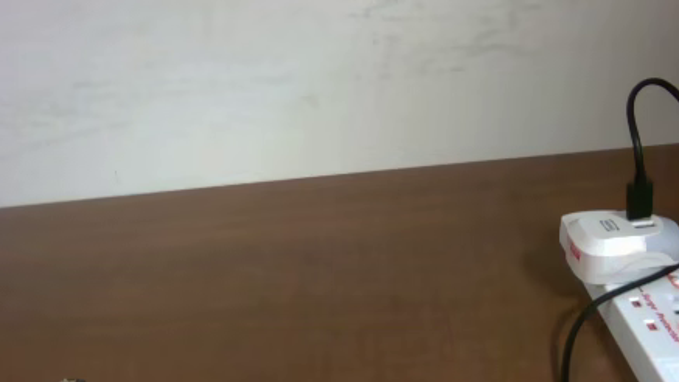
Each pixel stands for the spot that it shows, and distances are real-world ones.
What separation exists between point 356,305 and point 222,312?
0.361 feet

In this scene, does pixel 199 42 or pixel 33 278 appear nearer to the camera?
pixel 33 278

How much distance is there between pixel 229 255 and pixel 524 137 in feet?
1.19

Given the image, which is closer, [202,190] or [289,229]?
[289,229]

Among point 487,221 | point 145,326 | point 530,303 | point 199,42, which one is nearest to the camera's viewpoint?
point 530,303

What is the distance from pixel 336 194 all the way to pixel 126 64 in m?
0.28

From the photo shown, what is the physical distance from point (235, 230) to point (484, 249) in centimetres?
25.7

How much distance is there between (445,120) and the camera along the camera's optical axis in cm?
59.3

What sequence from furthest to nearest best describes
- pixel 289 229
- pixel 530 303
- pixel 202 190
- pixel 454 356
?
pixel 202 190
pixel 289 229
pixel 530 303
pixel 454 356

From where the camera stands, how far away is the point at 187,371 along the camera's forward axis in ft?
1.15

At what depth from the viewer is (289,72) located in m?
0.58

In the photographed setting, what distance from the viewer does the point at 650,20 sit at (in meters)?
0.53

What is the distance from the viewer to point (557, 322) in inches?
13.61

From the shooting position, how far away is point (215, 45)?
0.57 metres

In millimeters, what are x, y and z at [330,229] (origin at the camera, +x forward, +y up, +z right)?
(509, -39, -9)

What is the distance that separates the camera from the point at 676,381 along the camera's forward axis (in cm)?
25.7

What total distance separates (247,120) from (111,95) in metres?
0.16

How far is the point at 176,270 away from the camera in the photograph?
1.562ft

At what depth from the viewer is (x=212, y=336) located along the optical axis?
382mm

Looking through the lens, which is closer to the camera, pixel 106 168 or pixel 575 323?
pixel 575 323

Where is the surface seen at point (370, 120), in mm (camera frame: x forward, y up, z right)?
(598, 82, 37)

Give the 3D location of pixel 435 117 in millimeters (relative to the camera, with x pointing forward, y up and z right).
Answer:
(593, 85, 112)

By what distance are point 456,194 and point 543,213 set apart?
0.307 feet
